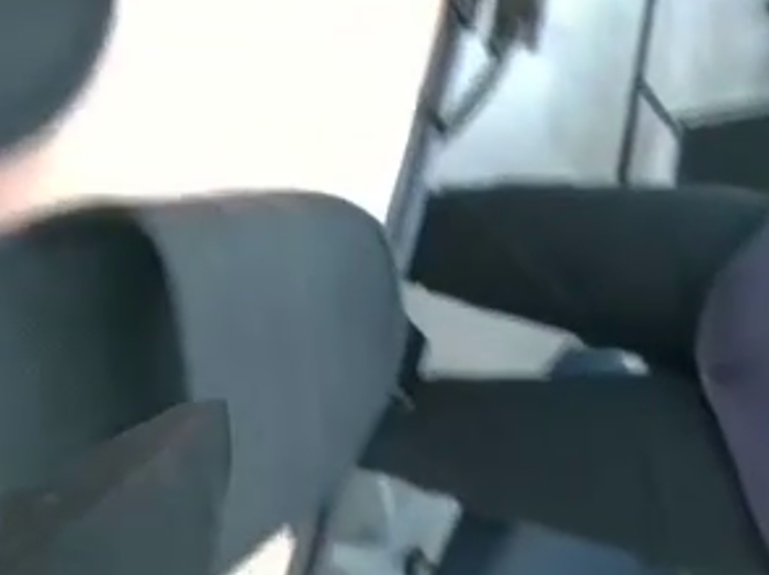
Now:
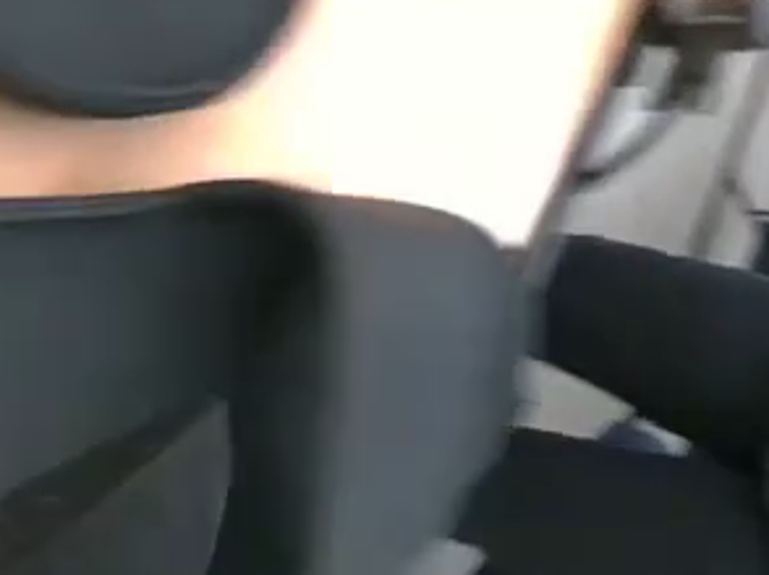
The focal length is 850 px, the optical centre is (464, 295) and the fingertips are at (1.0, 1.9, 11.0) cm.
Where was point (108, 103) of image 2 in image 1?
out of view
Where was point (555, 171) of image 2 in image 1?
[412, 124]
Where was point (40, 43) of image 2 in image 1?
out of view
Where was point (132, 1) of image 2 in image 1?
out of view
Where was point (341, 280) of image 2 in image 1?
[180, 283]
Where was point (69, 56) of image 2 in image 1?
out of view
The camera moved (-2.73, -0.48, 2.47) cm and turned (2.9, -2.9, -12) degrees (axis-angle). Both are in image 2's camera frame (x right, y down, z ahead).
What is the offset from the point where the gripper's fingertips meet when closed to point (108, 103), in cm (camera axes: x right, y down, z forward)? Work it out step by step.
Match in image 1: out of view, so can't triangulate
Depth ≈ 16.1 cm
Right of the camera = (x - centre x) × depth / focal length = (108 - 464) × 16.1 / 850 = -6.7 cm
Down from the camera = (y - centre y) × depth / focal length = (103 - 295) × 16.1 / 850 = -3.6 cm
From the fingertips = (right, down, depth) - fingertips = (-6.7, -3.6, 16.1) - (1.0, 1.9, 11.0) = (-7.7, -5.5, 5.1) cm
If I closed now, would that point be between the fingertips? no
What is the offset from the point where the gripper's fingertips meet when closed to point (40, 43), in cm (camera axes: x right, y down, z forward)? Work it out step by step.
Match in image 1: out of view, so can't triangulate
Depth ≈ 15.0 cm
Right of the camera = (x - centre x) × depth / focal length = (40 - 464) × 15.0 / 850 = -7.5 cm
Down from the camera = (y - centre y) × depth / focal length = (43 - 295) × 15.0 / 850 = -4.4 cm
From the fingertips = (right, down, depth) - fingertips = (-7.5, -4.4, 15.0) - (1.0, 1.9, 11.0) = (-8.5, -6.3, 4.0) cm
If I closed now, would that point be between the fingertips? no
